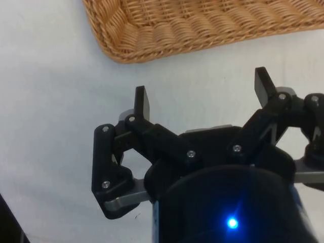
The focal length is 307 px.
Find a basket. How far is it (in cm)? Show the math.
Location: (152, 36)
Edges: (93, 31), (302, 31)
Apparent size = 302 - 93 = 209 px
Physical size ≈ 23.6 cm
Distance from the camera = focal length · physical size / apparent size = 307 · 23.6 / 209 = 34.7 cm
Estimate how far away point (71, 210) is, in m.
0.58
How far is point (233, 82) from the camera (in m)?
0.45
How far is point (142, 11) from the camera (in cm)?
38.8
